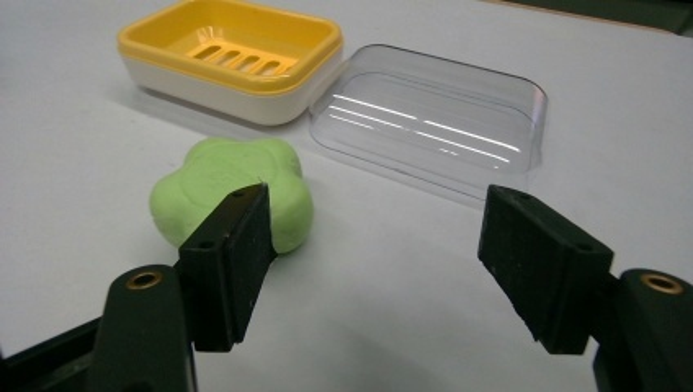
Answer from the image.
Could you work out the distance between point (301,214) and point (381,195), in inches?
=> 2.3 in
Find the distance between point (571,108) and point (528,334). Measure in inches.
=> 7.0 in
What's the depth of point (528,334) in this frame, in inches?
=> 5.5 in
I'm trying to figure out if point (597,227) or point (571,108) is closer to the camera. Which?
=> point (597,227)
Depth ordering question: point (600,324) in front of point (301,214) relative to the camera?
=> yes
Work out how far point (303,144) is from the camera's viewpoint. Measure in inches.
=> 8.3 in
